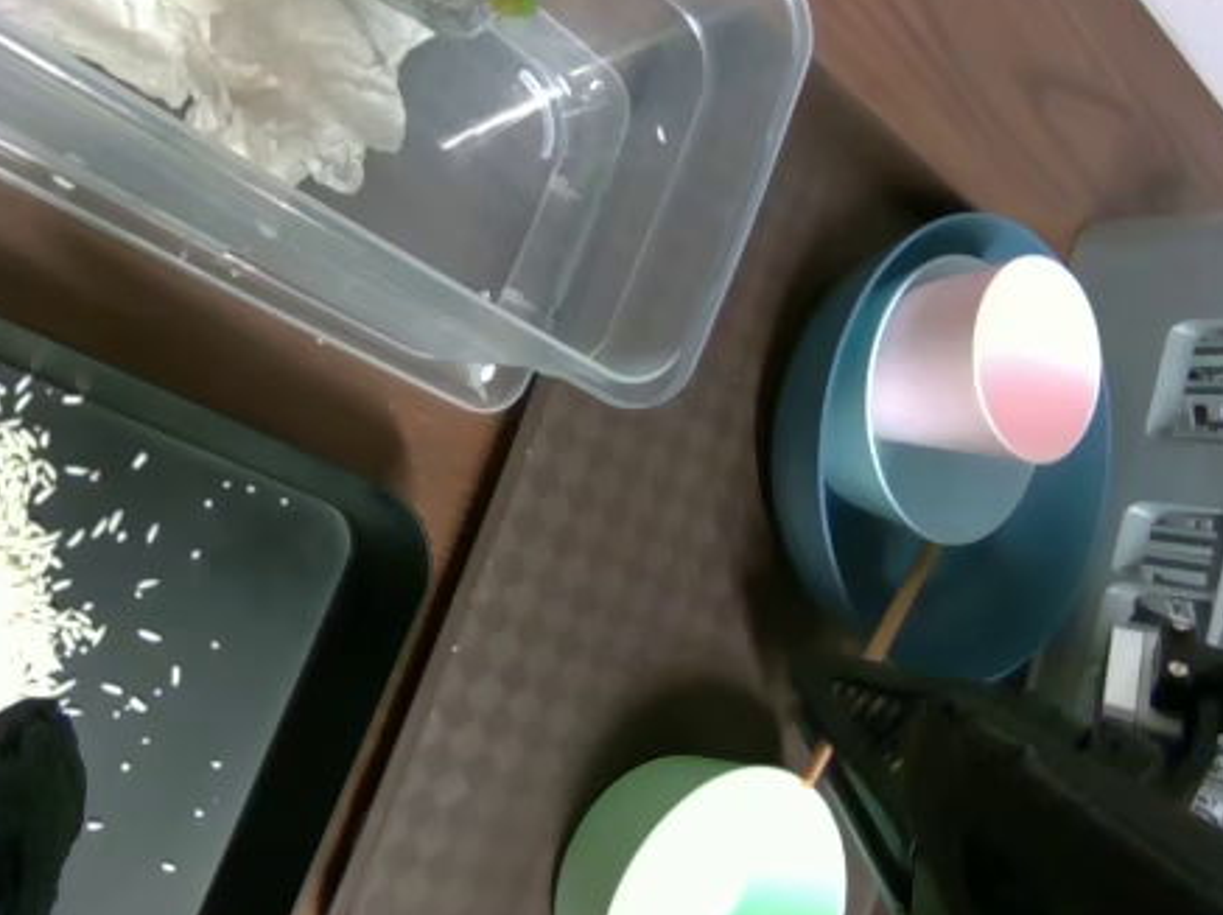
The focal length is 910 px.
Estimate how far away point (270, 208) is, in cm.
20.3
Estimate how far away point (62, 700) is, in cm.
25.9
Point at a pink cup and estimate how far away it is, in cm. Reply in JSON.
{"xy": [986, 373], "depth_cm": 31.8}
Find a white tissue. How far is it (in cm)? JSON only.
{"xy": [219, 23], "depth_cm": 23.8}
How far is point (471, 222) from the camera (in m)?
0.32
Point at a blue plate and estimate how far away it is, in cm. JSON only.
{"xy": [997, 597], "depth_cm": 42.3}
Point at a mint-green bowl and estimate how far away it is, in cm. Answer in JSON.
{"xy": [706, 840], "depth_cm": 37.3}
